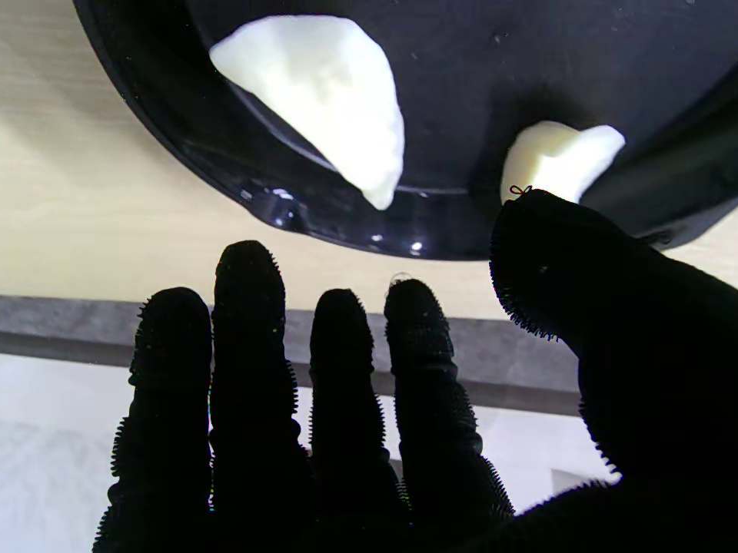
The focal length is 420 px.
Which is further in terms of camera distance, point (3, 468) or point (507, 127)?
point (3, 468)

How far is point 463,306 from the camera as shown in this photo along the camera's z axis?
0.408 metres

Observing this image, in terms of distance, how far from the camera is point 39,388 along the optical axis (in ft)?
1.318

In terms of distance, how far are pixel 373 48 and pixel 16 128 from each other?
17.6 cm

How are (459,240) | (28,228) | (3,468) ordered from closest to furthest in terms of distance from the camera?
(459,240)
(28,228)
(3,468)

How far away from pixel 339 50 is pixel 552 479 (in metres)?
0.363

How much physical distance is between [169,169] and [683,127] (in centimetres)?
23.4

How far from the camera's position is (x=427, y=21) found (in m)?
0.132

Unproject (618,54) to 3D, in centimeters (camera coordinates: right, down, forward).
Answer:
(8.2, -7.3, 13.6)

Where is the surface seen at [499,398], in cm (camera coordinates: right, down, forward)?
(12.3, 11.4, 39.2)

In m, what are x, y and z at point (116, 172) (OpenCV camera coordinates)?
(-0.134, -0.056, 0.226)

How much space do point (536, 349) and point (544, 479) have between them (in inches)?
4.75

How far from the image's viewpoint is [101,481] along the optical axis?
36.2cm

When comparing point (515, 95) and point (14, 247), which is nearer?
point (515, 95)

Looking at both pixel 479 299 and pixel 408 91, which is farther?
pixel 479 299

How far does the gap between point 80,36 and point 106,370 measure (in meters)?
0.349

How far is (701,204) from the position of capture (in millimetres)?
157

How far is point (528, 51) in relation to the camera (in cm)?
13.9

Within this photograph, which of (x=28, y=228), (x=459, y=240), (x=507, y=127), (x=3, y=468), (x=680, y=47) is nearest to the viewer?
(x=680, y=47)

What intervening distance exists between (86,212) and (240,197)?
15.9 cm

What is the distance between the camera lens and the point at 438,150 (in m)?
0.187

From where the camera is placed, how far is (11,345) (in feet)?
1.392

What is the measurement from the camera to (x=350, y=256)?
0.314m
